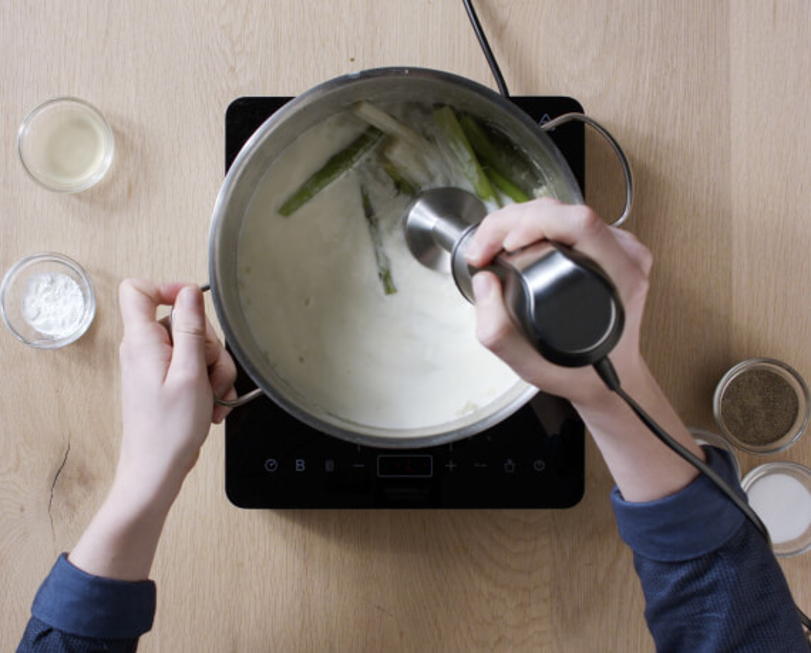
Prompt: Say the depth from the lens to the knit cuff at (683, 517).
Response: Maybe 781 mm.

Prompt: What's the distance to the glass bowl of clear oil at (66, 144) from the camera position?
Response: The camera is 915 mm from the glass bowl of clear oil at (66, 144).

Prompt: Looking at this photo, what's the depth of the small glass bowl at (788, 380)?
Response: 906 mm, roughly.

